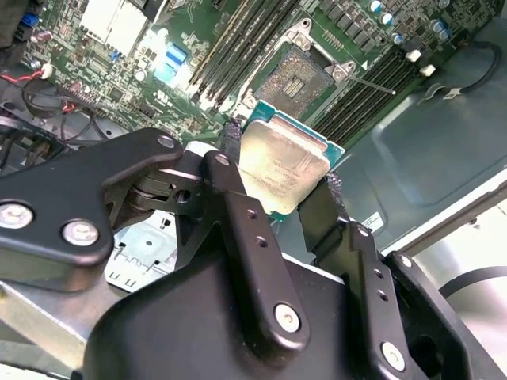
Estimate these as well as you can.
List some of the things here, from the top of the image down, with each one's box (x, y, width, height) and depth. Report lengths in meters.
1. green motherboard: [25, 0, 475, 146], 0.283 m
2. black RAM slot: [216, 0, 83, 107], 0.263 m
3. blue connector: [21, 13, 19, 14], 0.265 m
4. black cable: [442, 41, 61, 53], 0.239 m
5. metal CPU socket: [254, 46, 80, 72], 0.293 m
6. black cable: [21, 78, 46, 41], 0.300 m
7. red wire: [63, 102, 13, 10], 0.309 m
8. black cable: [0, 116, 62, 29], 0.245 m

